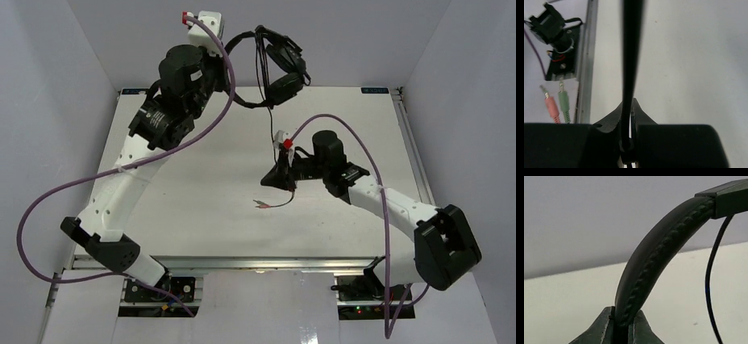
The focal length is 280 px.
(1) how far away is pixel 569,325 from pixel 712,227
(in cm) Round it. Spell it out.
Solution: forty-five centimetres
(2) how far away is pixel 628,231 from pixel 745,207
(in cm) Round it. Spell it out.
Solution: fifty-seven centimetres
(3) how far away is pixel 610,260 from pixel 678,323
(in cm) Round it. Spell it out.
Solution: twenty-five centimetres
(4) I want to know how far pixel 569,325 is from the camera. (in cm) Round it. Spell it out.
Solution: sixty-three centimetres
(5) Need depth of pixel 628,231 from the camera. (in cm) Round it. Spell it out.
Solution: sixty-nine centimetres
